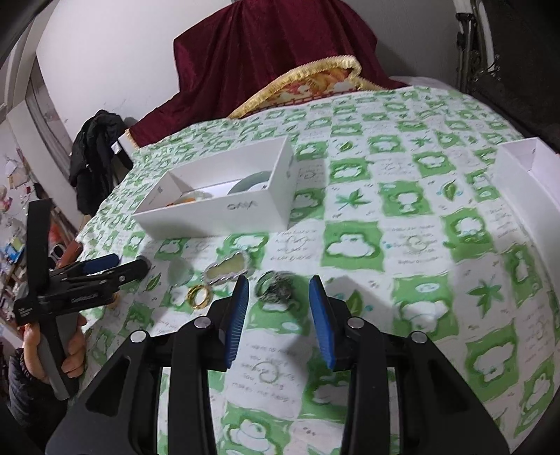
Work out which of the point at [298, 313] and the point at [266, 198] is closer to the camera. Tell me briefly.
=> The point at [298, 313] is nearer the lens.
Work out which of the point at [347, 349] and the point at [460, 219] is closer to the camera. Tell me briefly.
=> The point at [347, 349] is nearer the lens.
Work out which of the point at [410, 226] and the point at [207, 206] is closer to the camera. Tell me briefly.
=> The point at [410, 226] is nearer the lens.
